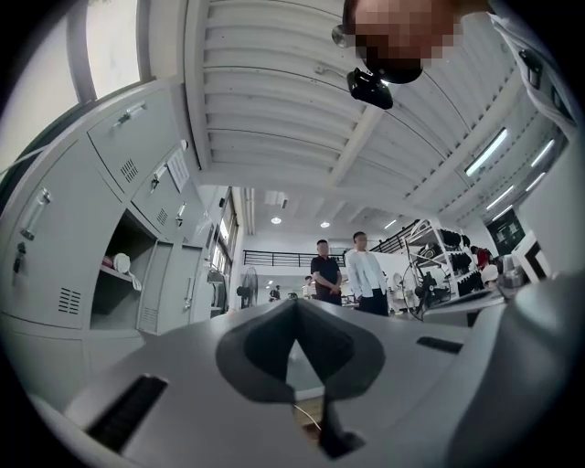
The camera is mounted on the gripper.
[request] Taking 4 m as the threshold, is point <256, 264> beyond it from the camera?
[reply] Yes
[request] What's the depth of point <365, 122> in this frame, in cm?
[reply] 119.0
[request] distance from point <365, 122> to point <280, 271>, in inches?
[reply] 206.5
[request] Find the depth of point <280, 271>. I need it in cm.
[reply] 542.1
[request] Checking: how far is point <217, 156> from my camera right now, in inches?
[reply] 62.7
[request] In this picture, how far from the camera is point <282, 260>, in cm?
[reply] 557.4
